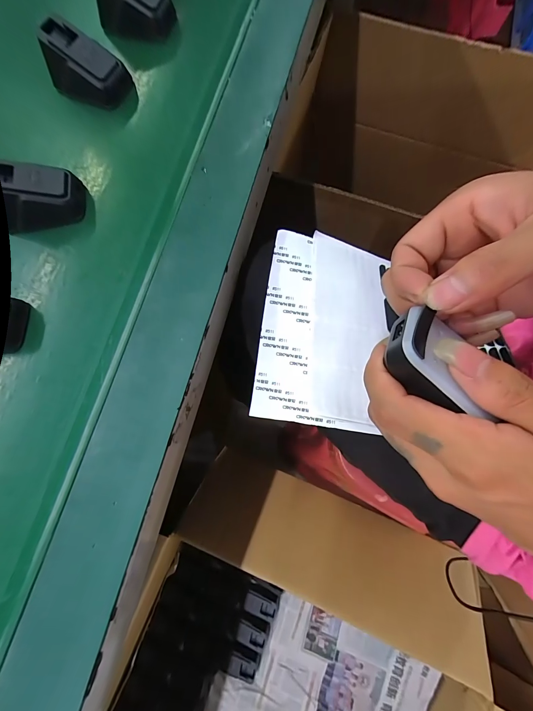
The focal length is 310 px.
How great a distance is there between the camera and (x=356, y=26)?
0.506m

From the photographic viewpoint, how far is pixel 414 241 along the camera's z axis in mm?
167

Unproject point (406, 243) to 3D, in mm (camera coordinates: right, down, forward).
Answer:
(77, -62, 169)

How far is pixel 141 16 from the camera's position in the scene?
29.8cm

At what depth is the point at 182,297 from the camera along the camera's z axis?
23.2 centimetres

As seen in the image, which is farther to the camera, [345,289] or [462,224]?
[345,289]

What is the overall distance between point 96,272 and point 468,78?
0.716 m

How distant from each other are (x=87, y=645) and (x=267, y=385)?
196 millimetres

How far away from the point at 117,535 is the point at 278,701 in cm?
57.5

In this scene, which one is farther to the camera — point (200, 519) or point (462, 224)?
point (200, 519)

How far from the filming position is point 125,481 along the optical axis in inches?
7.97

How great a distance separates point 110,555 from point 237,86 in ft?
1.285

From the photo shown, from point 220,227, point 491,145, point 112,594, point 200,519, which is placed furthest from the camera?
point 491,145

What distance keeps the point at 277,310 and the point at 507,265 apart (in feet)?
0.535

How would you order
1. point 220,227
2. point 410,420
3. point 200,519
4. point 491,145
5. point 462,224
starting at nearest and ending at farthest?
point 410,420, point 462,224, point 220,227, point 200,519, point 491,145

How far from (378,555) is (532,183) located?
520mm

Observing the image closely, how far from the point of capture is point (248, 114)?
27.6 centimetres

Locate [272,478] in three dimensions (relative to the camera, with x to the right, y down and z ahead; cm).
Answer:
(1.1, 23.4, 58.1)

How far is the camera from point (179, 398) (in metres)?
0.214

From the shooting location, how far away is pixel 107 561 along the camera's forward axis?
191 mm

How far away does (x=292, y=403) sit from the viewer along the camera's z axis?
0.846 ft

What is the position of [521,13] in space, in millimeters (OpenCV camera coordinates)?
(547, -733, 656)

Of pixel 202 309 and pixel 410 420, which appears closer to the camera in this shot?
pixel 410 420
